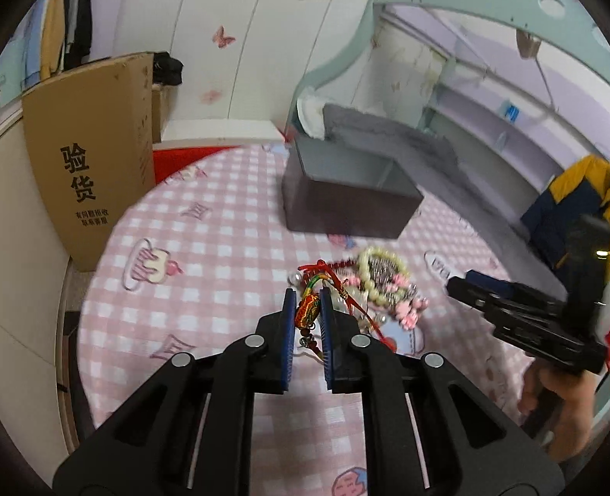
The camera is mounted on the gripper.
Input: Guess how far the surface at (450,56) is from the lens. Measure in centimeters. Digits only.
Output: 116.1
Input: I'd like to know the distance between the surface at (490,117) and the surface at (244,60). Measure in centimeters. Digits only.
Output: 163.1
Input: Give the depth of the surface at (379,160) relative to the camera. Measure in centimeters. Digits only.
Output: 29.1
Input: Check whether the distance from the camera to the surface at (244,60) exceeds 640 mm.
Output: Yes.
